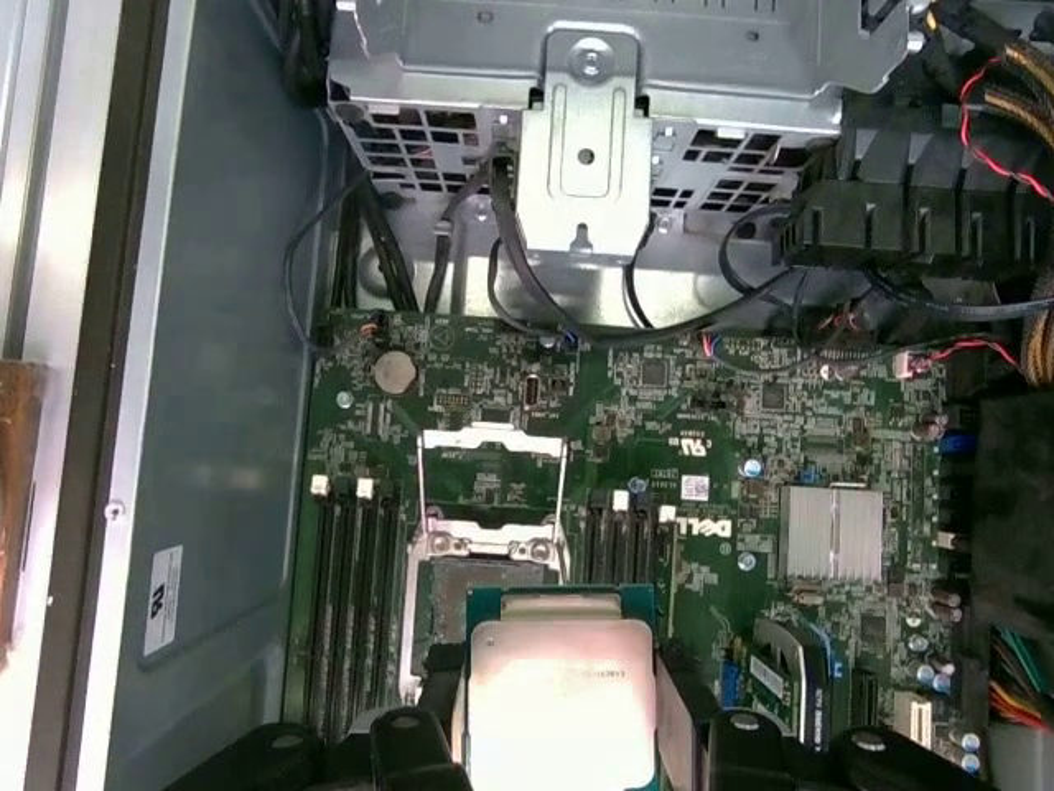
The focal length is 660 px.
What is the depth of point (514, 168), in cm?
24.9
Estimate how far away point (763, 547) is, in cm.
30.7
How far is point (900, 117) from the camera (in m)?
0.24
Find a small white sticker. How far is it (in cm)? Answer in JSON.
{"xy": [162, 605], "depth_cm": 19.5}
